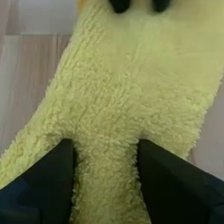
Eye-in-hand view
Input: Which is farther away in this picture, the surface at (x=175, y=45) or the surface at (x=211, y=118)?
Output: the surface at (x=211, y=118)
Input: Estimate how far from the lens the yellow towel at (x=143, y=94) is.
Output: about 4.4 inches
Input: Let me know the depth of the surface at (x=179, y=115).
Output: about 4.5 inches
